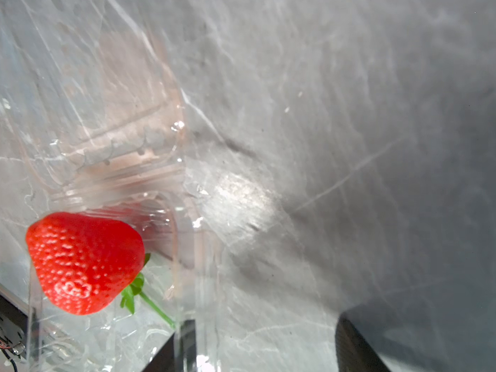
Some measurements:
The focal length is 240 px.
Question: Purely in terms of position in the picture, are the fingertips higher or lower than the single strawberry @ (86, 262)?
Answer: lower

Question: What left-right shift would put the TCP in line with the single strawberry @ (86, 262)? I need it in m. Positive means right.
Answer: -0.075

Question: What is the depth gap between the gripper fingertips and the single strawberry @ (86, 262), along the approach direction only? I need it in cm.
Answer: 1.4

